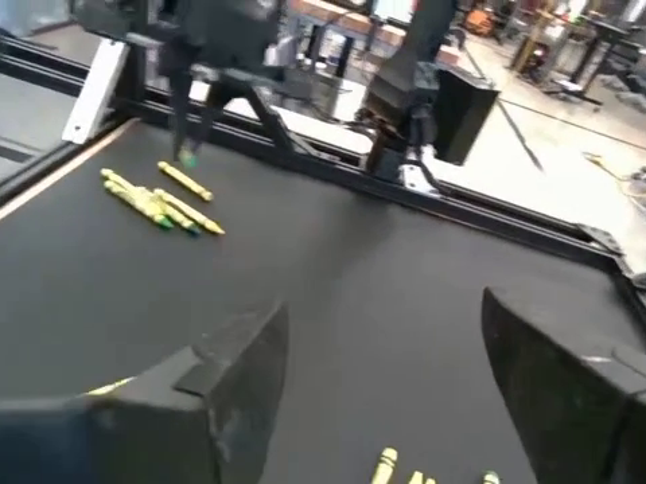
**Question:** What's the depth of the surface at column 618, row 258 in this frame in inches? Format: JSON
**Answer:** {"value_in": 24.2}

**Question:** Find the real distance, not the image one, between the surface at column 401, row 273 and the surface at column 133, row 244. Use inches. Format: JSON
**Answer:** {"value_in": 10.9}

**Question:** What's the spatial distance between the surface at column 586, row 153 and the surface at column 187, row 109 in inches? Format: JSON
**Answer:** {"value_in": 177.5}

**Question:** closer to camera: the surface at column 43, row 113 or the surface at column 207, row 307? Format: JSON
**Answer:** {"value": "surface at column 207, row 307"}

